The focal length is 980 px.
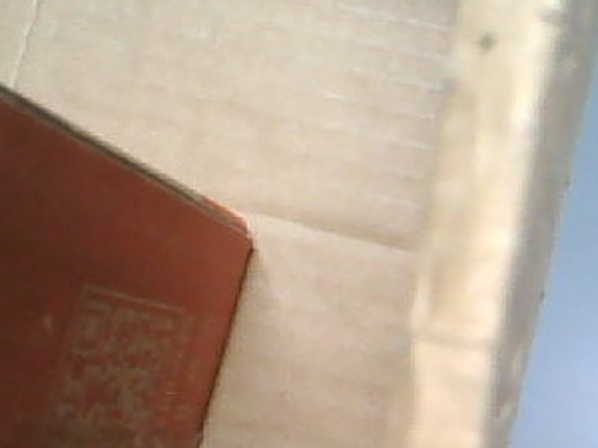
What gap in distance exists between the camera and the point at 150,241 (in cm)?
21.5

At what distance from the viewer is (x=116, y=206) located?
0.655 ft

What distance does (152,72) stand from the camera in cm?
28.5

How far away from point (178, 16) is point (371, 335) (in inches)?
4.10

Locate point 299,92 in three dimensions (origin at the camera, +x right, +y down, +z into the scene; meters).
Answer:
(0.001, -0.036, 0.274)

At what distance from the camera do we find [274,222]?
0.271m

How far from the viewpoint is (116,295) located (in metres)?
0.207

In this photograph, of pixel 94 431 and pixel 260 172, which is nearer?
pixel 94 431

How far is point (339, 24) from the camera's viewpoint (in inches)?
10.77

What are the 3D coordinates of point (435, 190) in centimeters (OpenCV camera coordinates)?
(1.3, -0.3, 9.0)

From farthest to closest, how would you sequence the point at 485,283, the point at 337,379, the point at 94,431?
the point at 337,379, the point at 94,431, the point at 485,283

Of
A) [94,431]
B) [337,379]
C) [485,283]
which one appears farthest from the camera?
[337,379]

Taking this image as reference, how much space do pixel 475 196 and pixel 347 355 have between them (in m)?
0.177

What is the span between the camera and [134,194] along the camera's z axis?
0.205 m

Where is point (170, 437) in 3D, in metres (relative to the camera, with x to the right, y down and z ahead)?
(-0.032, 0.053, 0.248)

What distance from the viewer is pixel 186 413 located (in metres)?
0.253

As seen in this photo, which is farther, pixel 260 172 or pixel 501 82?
pixel 260 172

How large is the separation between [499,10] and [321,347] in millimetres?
182

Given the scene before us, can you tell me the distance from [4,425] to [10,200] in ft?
0.134

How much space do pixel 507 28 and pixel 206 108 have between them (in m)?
0.196

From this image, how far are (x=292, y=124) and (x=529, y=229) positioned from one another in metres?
0.185

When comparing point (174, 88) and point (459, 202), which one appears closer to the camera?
point (459, 202)

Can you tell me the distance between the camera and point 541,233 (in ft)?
0.340
